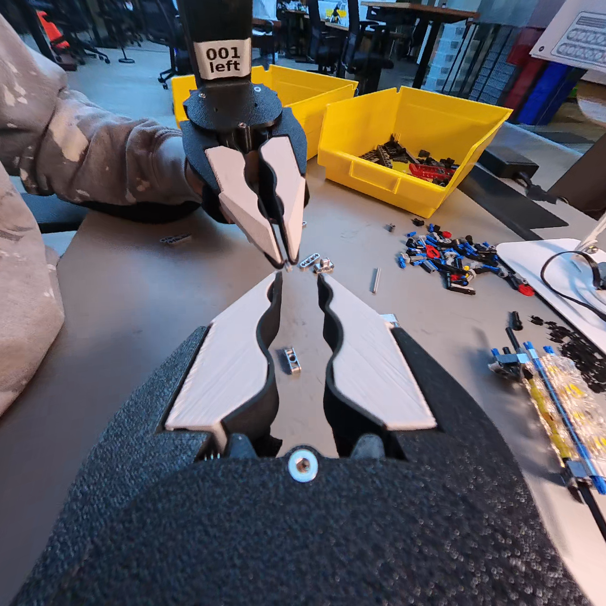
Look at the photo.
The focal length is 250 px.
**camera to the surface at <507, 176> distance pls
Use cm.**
~51.0 cm.

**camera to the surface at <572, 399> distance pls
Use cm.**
~16.3 cm.

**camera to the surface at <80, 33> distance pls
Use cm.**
~399.8 cm.

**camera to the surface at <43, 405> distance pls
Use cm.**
~17.3 cm.

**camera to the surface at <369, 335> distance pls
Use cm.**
~9.2 cm.

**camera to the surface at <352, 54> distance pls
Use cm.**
~267.5 cm.

